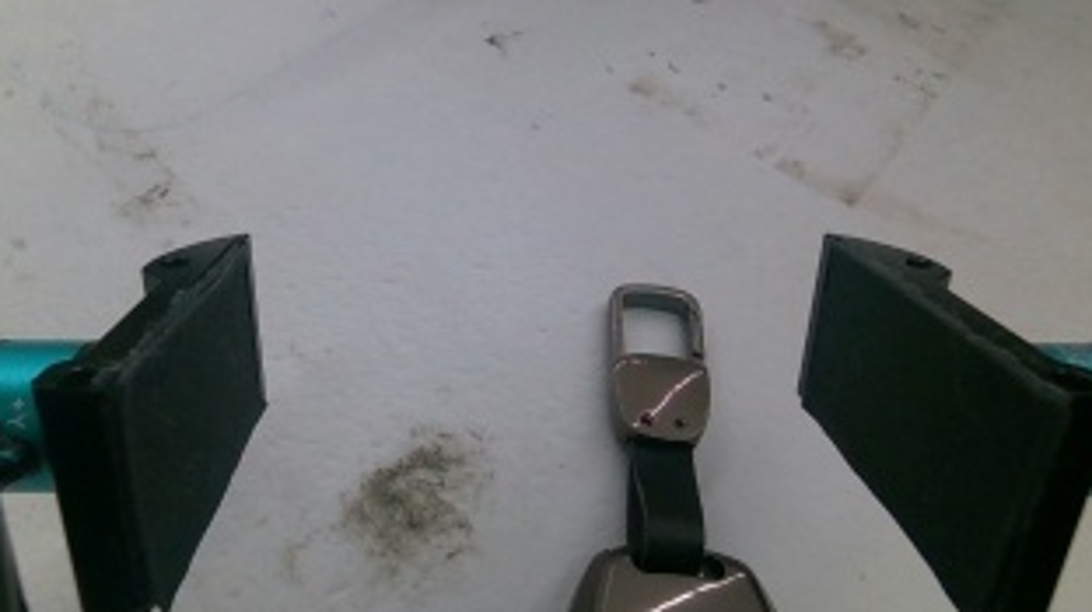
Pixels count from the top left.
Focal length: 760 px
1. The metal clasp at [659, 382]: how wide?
1.9 cm.
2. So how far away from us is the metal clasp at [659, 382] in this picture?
16.4 cm.
